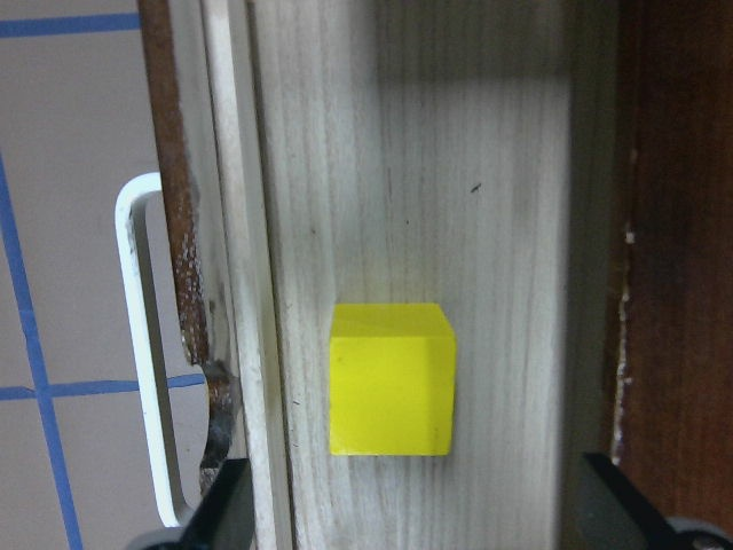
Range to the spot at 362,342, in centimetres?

20.2 centimetres

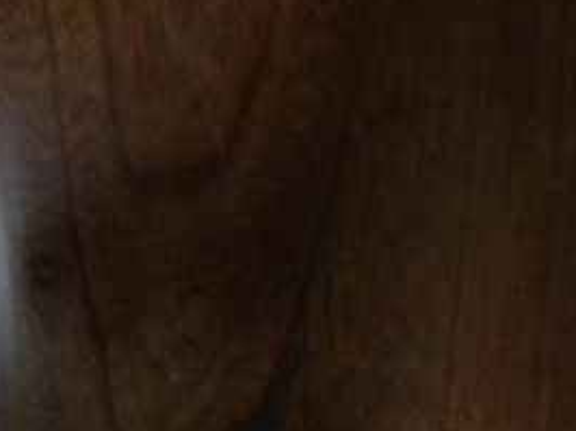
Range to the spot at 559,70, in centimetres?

24.9 centimetres

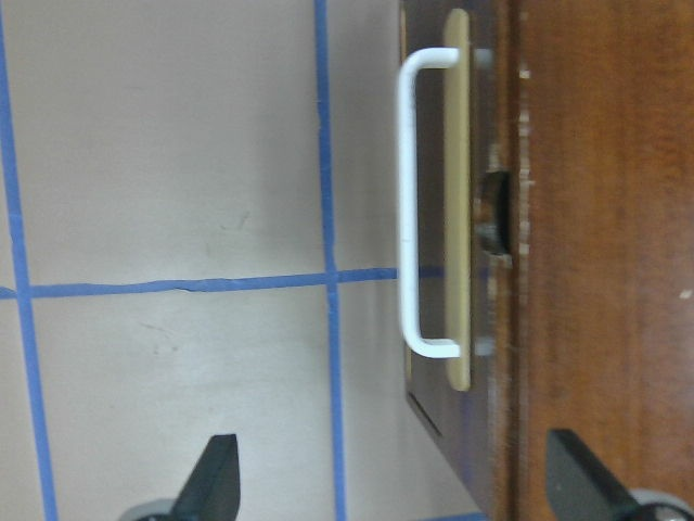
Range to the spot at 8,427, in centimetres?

40.3 centimetres

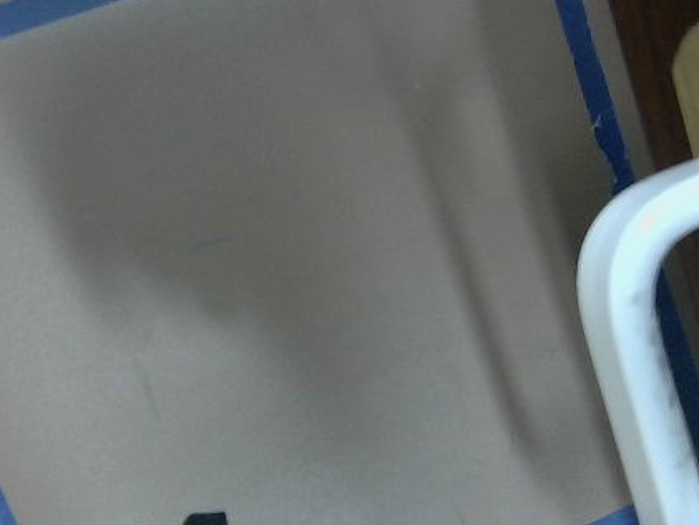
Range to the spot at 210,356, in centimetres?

26.3 centimetres

